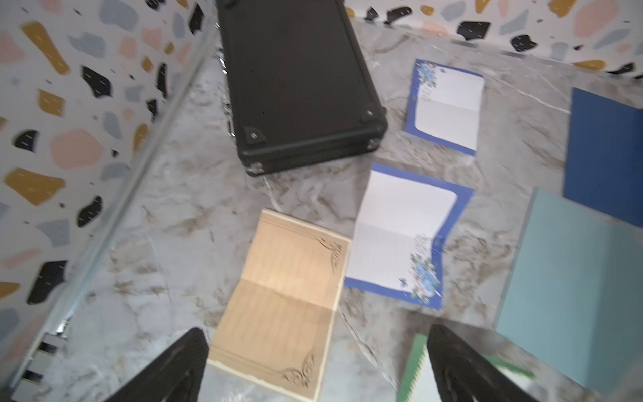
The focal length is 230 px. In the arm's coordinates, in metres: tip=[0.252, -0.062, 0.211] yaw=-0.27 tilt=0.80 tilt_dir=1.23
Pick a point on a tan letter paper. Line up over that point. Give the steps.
Tan letter paper: pixel (289, 303)
Spot straight below the gripper: (305, 307)
Offset right in the picture ~ -0.021 m
Offset up in the picture ~ 0.004 m
Picture right, in the arm's axes = (cos(yaw), sin(yaw)) = (cos(-0.27), sin(-0.27)) = (0.964, -0.267)
Picture up, in the arm's axes = (-sin(yaw), cos(yaw)) = (0.267, 0.964)
Move = offset right * picture right + offset up * picture up = -0.021 * (0.964, -0.267) + 0.004 * (0.267, 0.964) = (-0.019, 0.009) m
New position = tip + move = (0.252, -0.062) + (-0.019, 0.009) = (0.233, -0.053) m
Distance to move = sqrt((-0.019)**2 + 0.009**2) = 0.021 m
Lined up before the move (within 0.02 m)? 0.021 >= 0.02, so no
